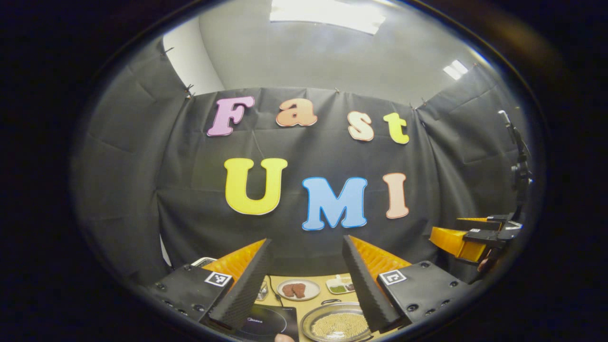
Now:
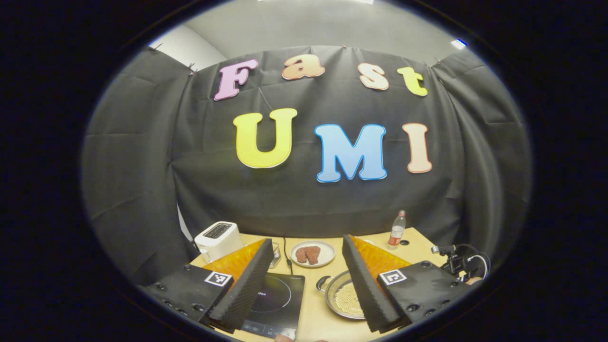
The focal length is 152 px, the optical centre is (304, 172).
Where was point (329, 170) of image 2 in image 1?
[314, 220]
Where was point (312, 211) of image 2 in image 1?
[296, 255]
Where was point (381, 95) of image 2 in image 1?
[366, 146]
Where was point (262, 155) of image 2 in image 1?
[251, 202]
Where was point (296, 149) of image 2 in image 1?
[284, 198]
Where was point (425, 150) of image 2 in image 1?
[403, 197]
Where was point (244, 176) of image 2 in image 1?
[232, 219]
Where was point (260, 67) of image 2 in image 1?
[255, 106]
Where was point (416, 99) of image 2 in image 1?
[397, 147]
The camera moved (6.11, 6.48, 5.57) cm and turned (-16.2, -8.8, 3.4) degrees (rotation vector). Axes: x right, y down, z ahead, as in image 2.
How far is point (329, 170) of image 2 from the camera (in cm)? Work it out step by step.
Same point in image 1: (314, 220)
Lens distortion: too large to triangulate
Depth: about 78.5 cm
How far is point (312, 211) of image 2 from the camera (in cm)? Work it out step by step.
Same point in image 1: (296, 255)
Lens distortion: too large to triangulate
Depth: about 80.3 cm
